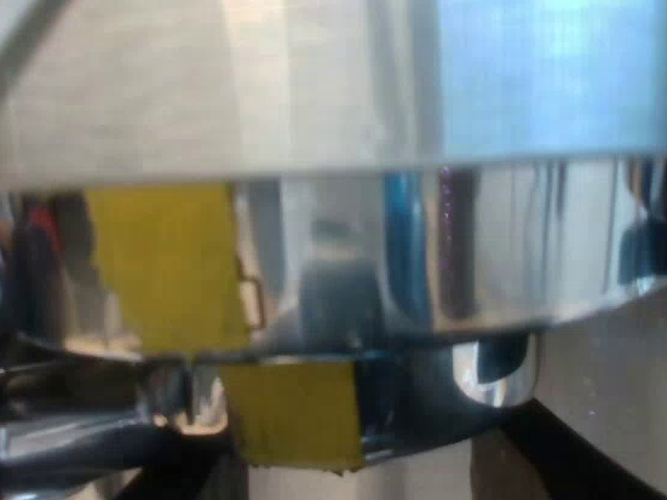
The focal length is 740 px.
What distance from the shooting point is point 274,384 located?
0.085 meters

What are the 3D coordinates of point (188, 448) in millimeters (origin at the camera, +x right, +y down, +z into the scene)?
(-19, 26, 96)

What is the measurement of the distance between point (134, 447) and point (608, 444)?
0.349ft

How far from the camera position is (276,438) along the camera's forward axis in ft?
0.286

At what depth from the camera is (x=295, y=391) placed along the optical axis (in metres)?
0.085

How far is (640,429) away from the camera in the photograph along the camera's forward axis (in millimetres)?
155

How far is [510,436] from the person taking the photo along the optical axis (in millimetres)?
97

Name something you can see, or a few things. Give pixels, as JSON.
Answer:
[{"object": "chrome ring", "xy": [458, 254]}]

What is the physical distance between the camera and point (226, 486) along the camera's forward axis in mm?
102

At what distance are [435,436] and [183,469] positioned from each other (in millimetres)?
32

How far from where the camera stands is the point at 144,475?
0.093 meters

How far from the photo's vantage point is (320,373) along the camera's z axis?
0.083m

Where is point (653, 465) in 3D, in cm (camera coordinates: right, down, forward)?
(6.8, 4.6, 15.6)
